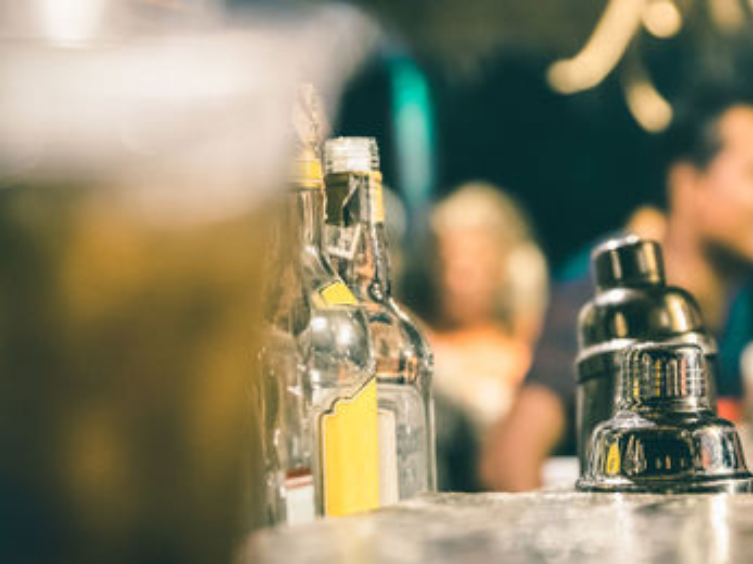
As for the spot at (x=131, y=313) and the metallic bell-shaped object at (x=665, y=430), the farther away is the metallic bell-shaped object at (x=665, y=430).
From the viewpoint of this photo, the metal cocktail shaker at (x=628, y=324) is 121.7 centimetres away.
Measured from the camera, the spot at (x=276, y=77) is 67.1 centimetres away.
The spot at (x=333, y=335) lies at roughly 105.4 centimetres from the camera.
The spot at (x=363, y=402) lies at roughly 103.8 centimetres from the camera.
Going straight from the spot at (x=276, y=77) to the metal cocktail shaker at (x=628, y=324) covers 57.7 centimetres.
